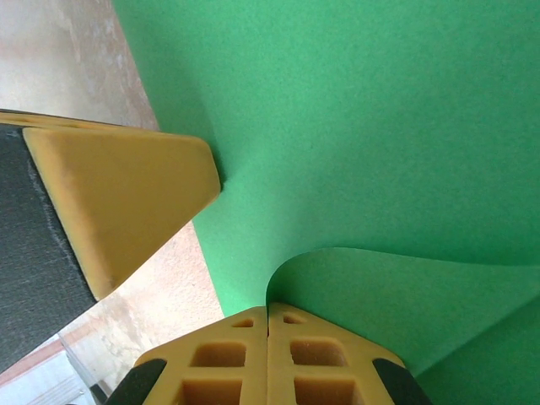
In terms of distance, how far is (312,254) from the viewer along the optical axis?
7.4 cm

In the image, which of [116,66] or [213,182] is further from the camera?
[116,66]

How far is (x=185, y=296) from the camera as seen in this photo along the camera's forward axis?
0.137 metres

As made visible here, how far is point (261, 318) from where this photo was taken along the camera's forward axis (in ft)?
0.268

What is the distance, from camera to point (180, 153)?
0.078 meters

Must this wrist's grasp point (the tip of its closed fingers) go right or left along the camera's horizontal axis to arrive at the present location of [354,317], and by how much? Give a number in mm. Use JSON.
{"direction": "right", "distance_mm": 18}

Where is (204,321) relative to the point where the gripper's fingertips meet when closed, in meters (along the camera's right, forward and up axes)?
(-0.026, 0.038, -0.014)

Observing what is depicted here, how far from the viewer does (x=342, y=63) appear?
0.056 meters

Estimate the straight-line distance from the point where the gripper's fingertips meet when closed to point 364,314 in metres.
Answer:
0.033

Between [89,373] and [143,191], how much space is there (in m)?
0.543

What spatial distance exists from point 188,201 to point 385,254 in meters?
0.046

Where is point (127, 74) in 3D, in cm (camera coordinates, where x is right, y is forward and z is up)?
(-4.5, 10.7, 4.1)

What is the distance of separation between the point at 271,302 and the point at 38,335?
5.3cm

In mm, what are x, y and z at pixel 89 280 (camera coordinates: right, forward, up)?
(-35, 65, -16)

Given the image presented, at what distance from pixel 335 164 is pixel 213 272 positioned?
6.6 centimetres

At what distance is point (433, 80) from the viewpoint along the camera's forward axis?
4.7 cm

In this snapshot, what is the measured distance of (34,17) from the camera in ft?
0.476

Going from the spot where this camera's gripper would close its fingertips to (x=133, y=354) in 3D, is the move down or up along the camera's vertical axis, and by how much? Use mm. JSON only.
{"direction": "down", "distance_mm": 78}

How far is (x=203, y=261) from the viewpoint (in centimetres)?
11.5

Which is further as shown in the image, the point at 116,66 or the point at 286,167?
the point at 116,66

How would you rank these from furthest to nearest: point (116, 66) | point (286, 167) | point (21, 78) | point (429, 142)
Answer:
point (21, 78)
point (116, 66)
point (286, 167)
point (429, 142)

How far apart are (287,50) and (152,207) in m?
0.043

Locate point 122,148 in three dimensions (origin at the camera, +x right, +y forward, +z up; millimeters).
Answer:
(-29, 67, 10)

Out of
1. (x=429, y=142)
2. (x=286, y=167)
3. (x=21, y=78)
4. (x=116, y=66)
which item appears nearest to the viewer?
(x=429, y=142)

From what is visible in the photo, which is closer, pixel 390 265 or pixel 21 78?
pixel 390 265

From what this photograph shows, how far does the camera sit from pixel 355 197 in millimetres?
63

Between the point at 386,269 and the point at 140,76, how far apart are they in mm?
89
